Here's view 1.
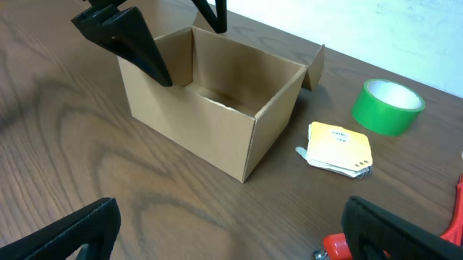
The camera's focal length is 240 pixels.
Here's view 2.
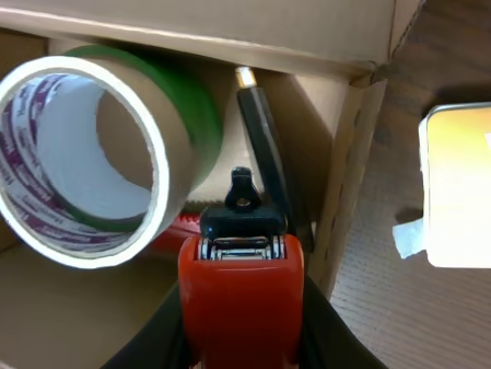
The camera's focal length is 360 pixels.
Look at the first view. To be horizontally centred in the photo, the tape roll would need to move left.
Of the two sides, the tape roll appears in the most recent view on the left.
